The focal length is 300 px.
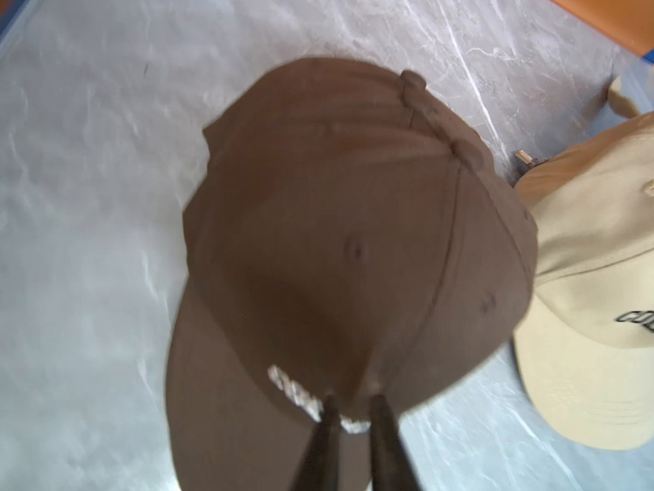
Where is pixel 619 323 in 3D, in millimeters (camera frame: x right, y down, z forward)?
(220, 55, 204)

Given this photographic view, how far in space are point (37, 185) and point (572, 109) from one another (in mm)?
480

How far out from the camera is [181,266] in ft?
0.72

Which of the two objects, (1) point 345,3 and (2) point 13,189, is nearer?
(2) point 13,189

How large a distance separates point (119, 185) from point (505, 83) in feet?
1.17

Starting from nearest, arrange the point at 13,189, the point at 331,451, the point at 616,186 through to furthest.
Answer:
the point at 331,451 < the point at 616,186 < the point at 13,189

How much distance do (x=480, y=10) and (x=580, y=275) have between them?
28.1 centimetres

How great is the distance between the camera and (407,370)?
0.353 ft

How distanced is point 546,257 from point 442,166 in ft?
0.52

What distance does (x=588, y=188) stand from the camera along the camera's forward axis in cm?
18.7

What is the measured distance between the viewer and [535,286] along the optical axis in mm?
226

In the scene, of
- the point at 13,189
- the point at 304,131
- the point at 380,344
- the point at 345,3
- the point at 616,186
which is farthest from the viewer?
the point at 345,3

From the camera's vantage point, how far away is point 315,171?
11.4cm

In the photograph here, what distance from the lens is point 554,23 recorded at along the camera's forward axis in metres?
0.32

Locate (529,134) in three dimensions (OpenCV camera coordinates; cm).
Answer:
(21.0, -10.8, 28.8)

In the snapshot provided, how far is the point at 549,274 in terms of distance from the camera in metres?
0.21

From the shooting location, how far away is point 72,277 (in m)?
0.21

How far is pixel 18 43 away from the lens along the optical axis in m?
0.23

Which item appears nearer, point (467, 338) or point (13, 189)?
point (467, 338)

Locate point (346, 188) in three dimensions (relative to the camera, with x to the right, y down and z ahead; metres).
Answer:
(0.008, -0.020, 0.111)

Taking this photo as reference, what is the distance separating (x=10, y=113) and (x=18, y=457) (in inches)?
7.85

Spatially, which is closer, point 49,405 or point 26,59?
point 49,405

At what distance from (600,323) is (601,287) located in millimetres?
40
